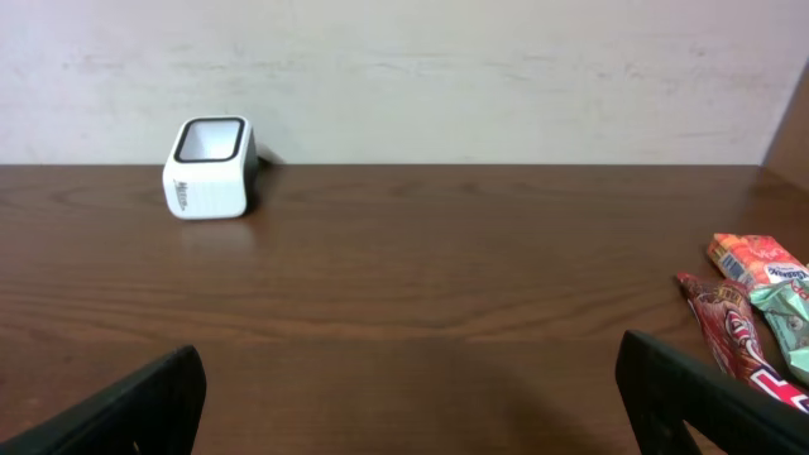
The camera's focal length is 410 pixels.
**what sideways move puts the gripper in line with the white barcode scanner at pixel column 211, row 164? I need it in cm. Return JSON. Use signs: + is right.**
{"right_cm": -21.4}

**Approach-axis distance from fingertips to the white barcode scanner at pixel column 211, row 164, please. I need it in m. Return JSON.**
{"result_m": 0.370}

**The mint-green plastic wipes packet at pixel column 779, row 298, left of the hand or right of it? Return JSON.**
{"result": "right"}

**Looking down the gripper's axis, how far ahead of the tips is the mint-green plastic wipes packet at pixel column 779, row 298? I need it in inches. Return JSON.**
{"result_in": 8.1}

